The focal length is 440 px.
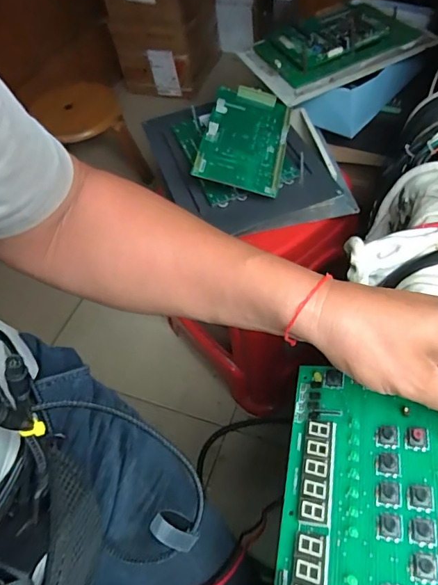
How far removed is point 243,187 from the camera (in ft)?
1.914

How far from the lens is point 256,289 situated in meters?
0.283

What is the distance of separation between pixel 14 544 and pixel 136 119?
5.333ft

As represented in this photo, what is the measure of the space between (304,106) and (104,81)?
1.148 m

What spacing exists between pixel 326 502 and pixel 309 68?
2.156 ft

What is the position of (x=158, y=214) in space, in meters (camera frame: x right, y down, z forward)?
(-0.042, -0.058, 0.320)

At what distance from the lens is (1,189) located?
249mm

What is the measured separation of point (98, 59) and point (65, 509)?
1.594 m

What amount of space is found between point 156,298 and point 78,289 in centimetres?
6.1

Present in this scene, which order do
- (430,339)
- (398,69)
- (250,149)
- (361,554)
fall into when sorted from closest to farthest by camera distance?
(430,339)
(361,554)
(250,149)
(398,69)

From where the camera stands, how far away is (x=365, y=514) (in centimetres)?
28.1

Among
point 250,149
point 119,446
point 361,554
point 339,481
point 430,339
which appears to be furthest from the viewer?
point 250,149

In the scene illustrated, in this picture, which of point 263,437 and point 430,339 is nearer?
point 430,339

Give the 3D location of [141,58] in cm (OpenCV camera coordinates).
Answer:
(-26.6, -82.7, 150.4)

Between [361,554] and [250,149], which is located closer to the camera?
[361,554]

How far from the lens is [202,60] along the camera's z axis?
1.661 meters

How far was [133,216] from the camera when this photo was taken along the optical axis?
0.322 meters

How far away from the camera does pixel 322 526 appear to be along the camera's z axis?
283mm

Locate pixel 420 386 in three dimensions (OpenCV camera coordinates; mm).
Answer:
(115, 52, 245)

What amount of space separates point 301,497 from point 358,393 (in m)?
0.083

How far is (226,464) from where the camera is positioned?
3.068 ft

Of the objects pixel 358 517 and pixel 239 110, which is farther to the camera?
pixel 239 110

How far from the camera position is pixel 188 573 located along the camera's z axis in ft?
1.283
